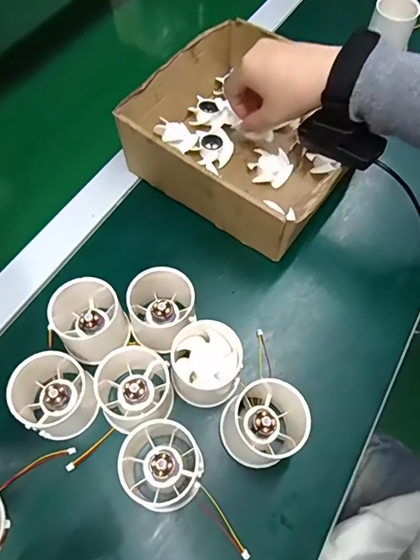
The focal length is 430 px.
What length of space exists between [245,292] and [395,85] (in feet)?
0.65

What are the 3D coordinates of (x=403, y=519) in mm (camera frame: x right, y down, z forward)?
(186, 230, 416)

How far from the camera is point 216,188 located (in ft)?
1.20

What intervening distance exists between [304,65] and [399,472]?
45.1 centimetres

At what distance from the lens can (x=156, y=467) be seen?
289mm

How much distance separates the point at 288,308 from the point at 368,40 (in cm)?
21.7

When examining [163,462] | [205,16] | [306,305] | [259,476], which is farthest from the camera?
[205,16]

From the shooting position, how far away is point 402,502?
432 millimetres

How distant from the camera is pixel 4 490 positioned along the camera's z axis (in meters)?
0.31

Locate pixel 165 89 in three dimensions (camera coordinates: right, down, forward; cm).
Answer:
(-4.5, -19.3, 43.6)

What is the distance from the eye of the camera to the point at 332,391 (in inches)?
13.93

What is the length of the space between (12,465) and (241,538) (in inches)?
6.85

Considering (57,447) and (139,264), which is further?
(139,264)

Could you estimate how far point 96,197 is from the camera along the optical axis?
1.412 ft

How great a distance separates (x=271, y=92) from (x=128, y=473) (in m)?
0.32

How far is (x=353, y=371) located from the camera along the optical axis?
36.3 centimetres

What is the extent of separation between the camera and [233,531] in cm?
30.2

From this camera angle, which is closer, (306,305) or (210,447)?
(210,447)

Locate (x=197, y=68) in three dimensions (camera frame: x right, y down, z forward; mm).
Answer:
(-14, -228, 464)

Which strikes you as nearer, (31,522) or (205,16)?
(31,522)

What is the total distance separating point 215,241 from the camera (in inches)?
16.37

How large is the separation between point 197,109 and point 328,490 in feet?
1.27

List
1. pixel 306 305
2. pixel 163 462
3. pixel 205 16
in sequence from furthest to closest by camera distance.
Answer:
pixel 205 16 → pixel 306 305 → pixel 163 462
